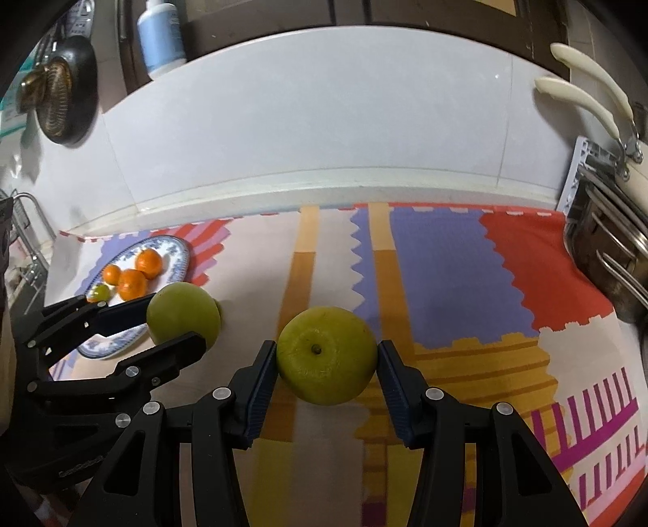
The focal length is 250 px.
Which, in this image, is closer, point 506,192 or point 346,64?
point 346,64

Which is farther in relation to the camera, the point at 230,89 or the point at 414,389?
the point at 230,89

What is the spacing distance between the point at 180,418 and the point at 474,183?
37.6 centimetres

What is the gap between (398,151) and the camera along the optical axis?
27.0cm

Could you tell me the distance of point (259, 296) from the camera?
0.238m

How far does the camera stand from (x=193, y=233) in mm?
326

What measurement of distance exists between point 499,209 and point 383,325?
253mm

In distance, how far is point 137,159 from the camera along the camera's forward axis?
0.902 ft

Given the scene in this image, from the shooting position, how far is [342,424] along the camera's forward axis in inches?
5.85

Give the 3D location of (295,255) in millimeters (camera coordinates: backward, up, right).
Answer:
(-277, 26, -37)

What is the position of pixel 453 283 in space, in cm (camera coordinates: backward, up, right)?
(-22.6, -0.5, 12.5)

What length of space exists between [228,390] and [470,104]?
34.5 centimetres

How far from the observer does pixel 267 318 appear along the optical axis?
0.218 metres

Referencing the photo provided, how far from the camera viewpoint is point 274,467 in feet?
0.419

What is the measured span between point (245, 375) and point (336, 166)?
27.4 cm

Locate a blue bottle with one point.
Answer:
(161, 36)

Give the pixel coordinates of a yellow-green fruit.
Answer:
[327, 355]

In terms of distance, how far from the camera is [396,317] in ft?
0.680
